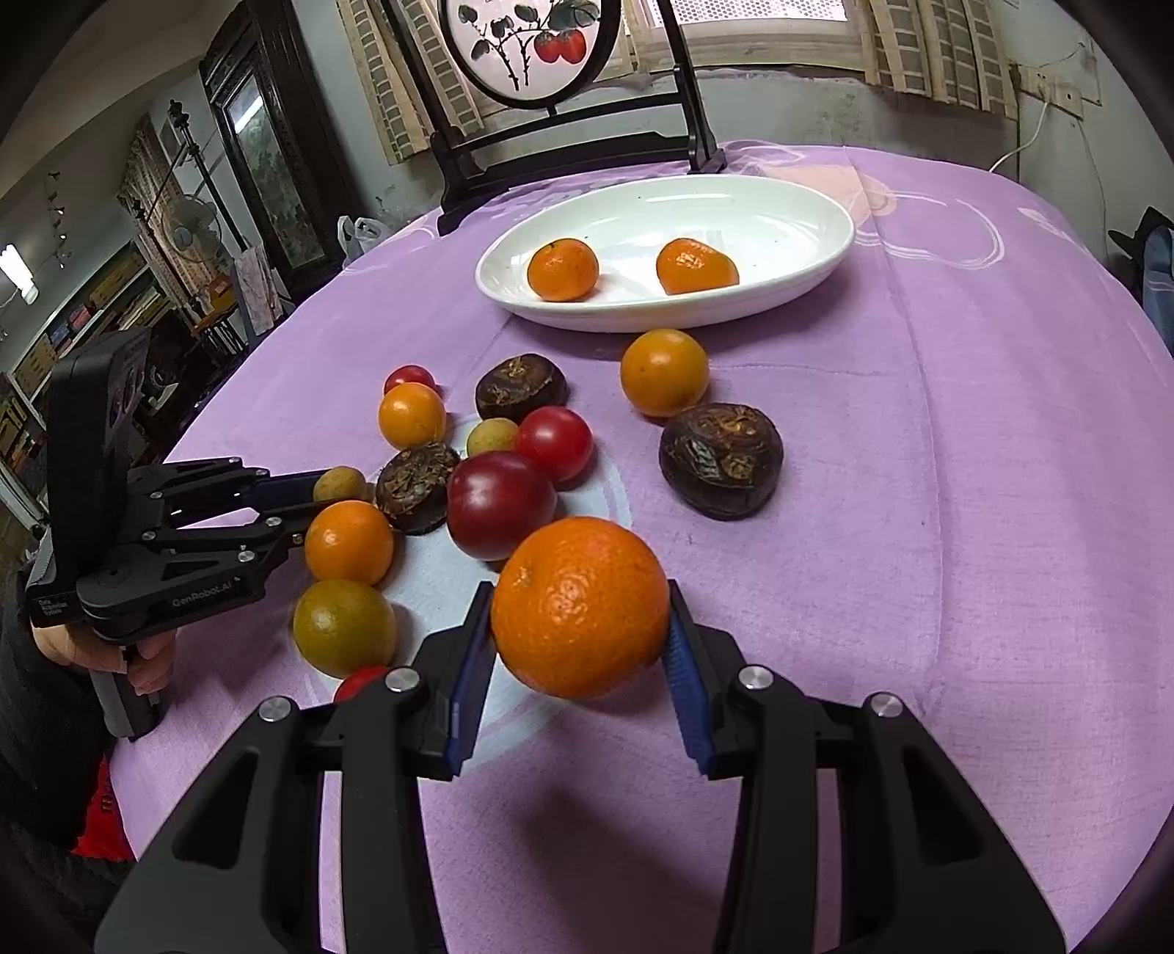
Prompt: After spinning the image a half circle, would the white oval plate near <784, 236> lie left or right of centre?
Response: Left.

Prompt: After flipping this image so left swaps with right, is the white oval plate near <784, 236> on the right or left?
Response: Left.

